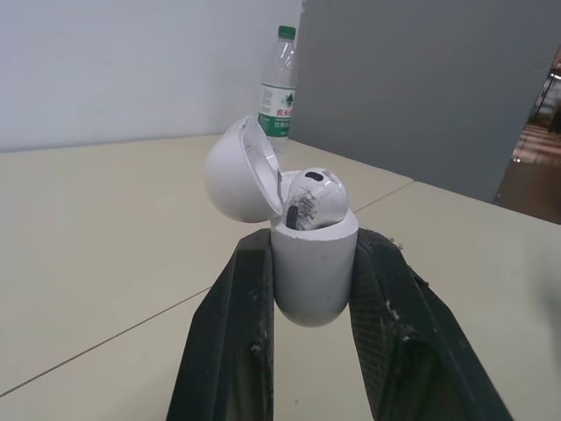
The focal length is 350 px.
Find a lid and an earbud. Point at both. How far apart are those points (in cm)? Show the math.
Lid: at (242, 175), depth ≈ 7.1 cm
Earbud: at (316, 203), depth ≈ 7.5 cm
Gap across the image ≈ 1.7 cm
Depth gap = 7.5 − 7.1 = 0.4 cm
Total distance = √(gap across the image² + depth gap²) = √(1.7² + 0.4²) = 1.7 cm
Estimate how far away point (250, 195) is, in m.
0.072
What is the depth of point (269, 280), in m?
0.070
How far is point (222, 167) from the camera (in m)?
0.073
